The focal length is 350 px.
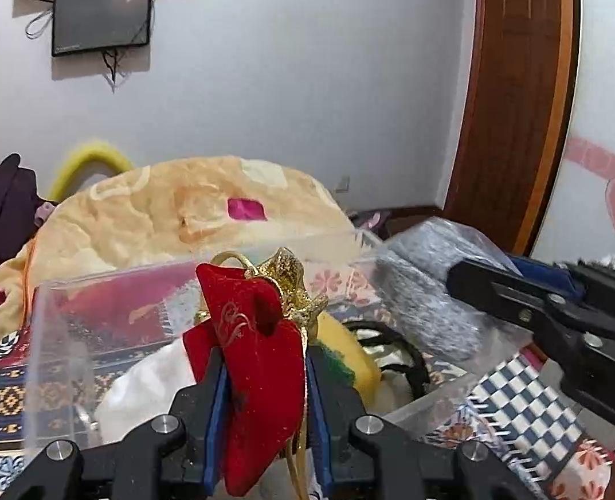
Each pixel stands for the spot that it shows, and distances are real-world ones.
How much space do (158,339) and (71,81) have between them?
136.7cm

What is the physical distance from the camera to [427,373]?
22.3 cm

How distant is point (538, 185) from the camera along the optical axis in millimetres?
1132

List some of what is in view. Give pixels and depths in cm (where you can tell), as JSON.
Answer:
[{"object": "white cloth bag", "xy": [148, 386], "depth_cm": 14.0}, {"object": "wooden door", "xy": [515, 88], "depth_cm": 164.7}, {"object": "yellow-green sponge", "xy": [349, 352], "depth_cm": 19.4}, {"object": "red velvet pouch", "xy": [257, 358], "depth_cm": 9.8}, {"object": "clear plastic bin", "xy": [62, 335]}]

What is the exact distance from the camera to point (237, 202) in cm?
75.8

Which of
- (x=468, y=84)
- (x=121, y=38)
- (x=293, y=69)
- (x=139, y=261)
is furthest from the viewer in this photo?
(x=468, y=84)

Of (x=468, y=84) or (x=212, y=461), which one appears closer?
(x=212, y=461)

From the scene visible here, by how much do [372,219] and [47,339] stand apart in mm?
1527

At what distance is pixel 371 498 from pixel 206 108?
61.87 inches

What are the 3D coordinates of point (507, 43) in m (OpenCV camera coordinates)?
(1.240, -1.244, 1.606)

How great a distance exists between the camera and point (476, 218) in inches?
83.16

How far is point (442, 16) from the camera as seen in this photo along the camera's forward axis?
1735 mm

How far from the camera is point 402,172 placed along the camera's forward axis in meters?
2.169

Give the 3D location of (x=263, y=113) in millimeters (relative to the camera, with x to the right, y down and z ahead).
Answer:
(-194, -639, 1548)

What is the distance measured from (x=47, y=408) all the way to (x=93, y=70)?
143.7 cm

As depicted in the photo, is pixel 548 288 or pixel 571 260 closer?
pixel 548 288

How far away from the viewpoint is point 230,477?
86mm

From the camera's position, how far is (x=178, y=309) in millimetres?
241
